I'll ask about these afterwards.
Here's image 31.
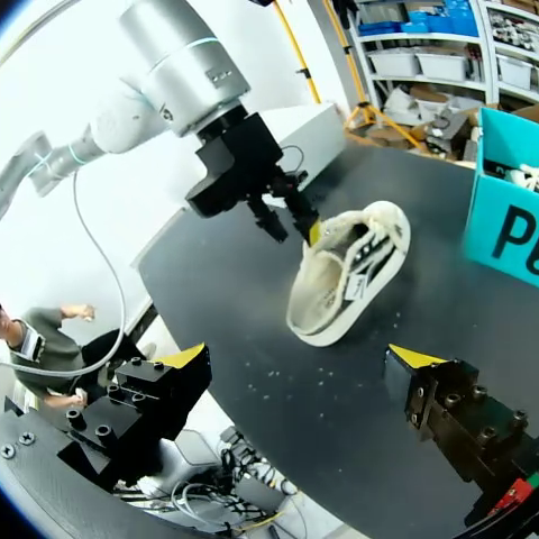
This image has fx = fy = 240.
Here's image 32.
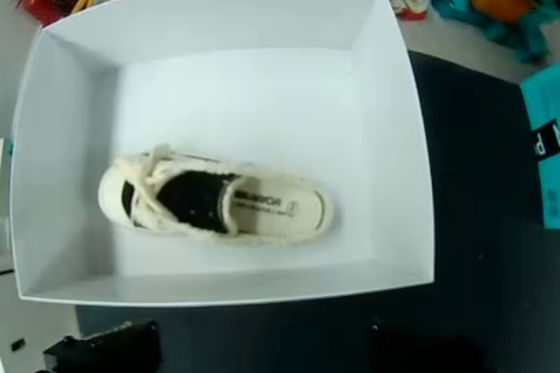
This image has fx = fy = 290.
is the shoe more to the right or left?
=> left
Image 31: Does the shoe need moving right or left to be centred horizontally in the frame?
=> left
